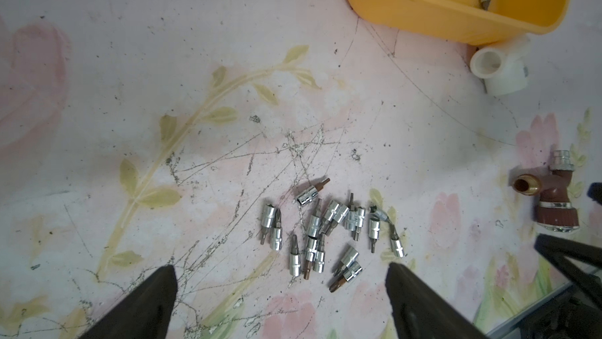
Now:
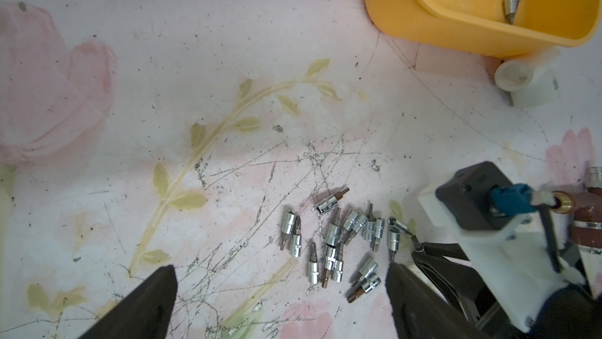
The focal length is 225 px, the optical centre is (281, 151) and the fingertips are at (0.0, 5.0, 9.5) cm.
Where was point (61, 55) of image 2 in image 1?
[2, 39]
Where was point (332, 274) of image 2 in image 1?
[313, 265]
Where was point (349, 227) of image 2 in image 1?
[330, 217]
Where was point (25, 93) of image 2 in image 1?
out of view
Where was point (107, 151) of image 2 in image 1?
[64, 147]
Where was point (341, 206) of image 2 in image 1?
[322, 196]
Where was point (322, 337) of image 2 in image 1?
[305, 327]
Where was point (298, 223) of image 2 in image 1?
[279, 216]
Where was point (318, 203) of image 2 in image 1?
[299, 195]
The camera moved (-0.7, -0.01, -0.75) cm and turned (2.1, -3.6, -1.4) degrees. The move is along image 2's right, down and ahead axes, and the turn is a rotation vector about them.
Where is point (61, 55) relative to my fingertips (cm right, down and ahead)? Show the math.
Match in image 1: (2, 39)
Lens distortion: small
Corrected for the turn = (2, 39) rotated by (-2.1, 3.6, 1.4) degrees = (42, 50)
Disparity in x = 42 - 61 = -19 px
Pixels from centre = 42 - 281 = -239 px
Depth = (focal length * move right - pixels from centre * move ahead) / disparity = (225 * (-0.7) - (-239) * (-0.75)) / (-19) = (-157.5 - 179.25) / (-19) = -336.75 / (-19) = 17.7 cm
Right of the camera: about -17.3 cm
Down from the camera: about -7.1 cm
Offset = (right, down, depth) - fingertips = (-17.3, -7.1, 17.7) - (0.0, 5.0, 9.5) = (-17.3, -12.1, 8.2) cm
Would the fingertips close on that exact spot? no
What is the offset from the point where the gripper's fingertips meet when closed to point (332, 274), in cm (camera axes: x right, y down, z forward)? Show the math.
Match in image 1: (313, 265)
Lens distortion: small
Corrected for the turn = (313, 265) rotated by (-2.1, 3.6, 1.4) degrees = (325, 278)
Disparity in x = 325 - 332 = -7 px, too small to triangulate
Depth: about 21.6 cm
Right of the camera: about 4.9 cm
Down from the camera: about 11.1 cm
Offset = (right, down, depth) - fingertips = (4.9, 11.1, 21.6) - (0.0, 5.0, 9.5) = (4.9, 6.1, 12.1) cm
Would the fingertips close on that exact spot? no
